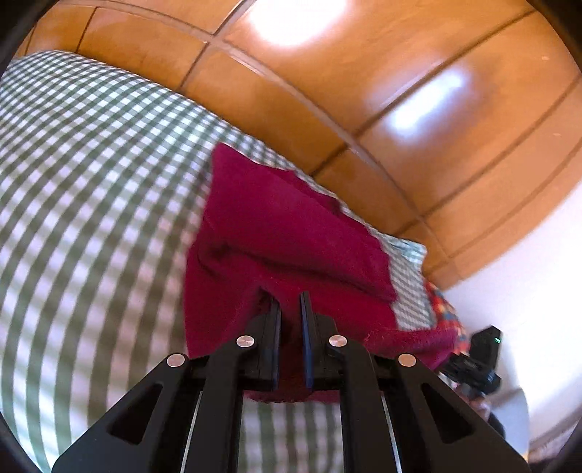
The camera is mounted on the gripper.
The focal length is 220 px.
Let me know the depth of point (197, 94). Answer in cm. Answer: Close to 39.8 cm.
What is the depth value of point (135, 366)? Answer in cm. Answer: Its depth is about 12.7 cm.
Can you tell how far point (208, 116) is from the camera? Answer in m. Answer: The camera is 0.375 m from point (208, 116).
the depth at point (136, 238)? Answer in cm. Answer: About 18.3 cm from the camera.
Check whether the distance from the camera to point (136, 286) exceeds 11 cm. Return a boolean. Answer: True
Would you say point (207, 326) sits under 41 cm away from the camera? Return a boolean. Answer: True
